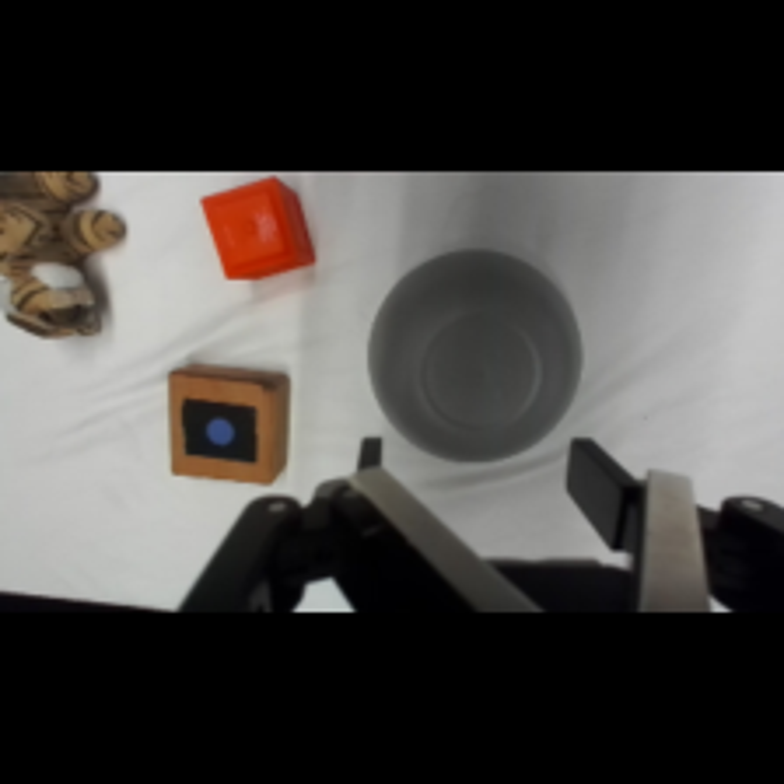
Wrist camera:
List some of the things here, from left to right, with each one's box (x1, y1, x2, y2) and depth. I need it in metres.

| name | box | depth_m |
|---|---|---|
| tiger plush toy | [0, 172, 126, 340] | 0.315 |
| wooden block | [172, 364, 290, 483] | 0.346 |
| red cube | [203, 178, 315, 280] | 0.295 |
| gray bowl | [371, 252, 581, 462] | 0.291 |

